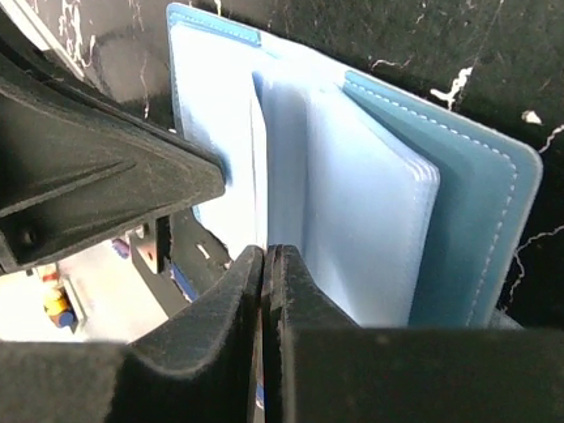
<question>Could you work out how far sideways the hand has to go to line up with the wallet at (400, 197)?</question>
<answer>Roughly 1.3 inches to the right for the wallet at (400, 197).</answer>
